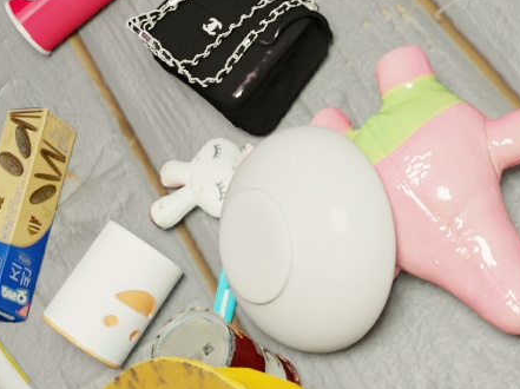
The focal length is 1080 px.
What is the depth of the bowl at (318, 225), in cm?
82.7
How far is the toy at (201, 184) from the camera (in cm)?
95.7
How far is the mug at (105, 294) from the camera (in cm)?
94.6
